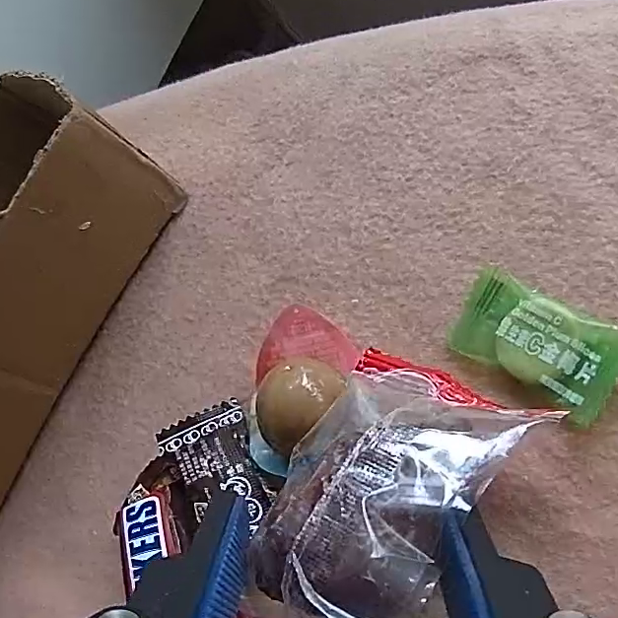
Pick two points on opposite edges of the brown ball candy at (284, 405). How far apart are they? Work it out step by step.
True size ≈ 2.6 cm
Edge pixels: (262, 433), (322, 362)
Apparent size = sqrt((322 - 262)^2 + (433 - 362)^2) = 93 px
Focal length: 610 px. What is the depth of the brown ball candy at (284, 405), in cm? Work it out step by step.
Distance = focal length * true size / apparent size = 610 * 2.6 / 93 = 17.1 cm
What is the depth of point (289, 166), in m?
0.216
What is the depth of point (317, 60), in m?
0.231
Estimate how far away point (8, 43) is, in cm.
42.7
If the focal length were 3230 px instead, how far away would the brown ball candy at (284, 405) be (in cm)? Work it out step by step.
Distance = focal length * true size / apparent size = 3230 * 2.6 / 93 = 90.3 cm
